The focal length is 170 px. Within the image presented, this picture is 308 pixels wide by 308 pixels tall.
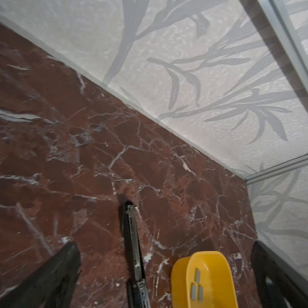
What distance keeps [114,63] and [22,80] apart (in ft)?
0.703

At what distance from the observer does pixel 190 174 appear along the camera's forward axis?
58.7 cm

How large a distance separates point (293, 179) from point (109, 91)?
0.839m

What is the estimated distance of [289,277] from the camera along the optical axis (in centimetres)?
6.4

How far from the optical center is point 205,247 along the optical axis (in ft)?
1.626

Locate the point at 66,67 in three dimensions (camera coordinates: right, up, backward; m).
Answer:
(-0.216, 0.200, -0.444)

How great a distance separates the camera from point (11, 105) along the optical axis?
0.336 metres

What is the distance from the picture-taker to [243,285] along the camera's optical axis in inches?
20.97

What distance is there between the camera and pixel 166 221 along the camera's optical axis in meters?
0.448

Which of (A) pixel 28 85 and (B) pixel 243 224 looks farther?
(B) pixel 243 224

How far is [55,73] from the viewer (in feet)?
1.374

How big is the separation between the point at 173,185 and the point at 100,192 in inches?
8.76

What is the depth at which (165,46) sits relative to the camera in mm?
435

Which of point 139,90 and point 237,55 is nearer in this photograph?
point 237,55

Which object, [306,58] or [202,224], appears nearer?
[306,58]

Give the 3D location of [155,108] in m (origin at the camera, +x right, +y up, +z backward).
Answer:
(0.007, 0.144, -0.588)
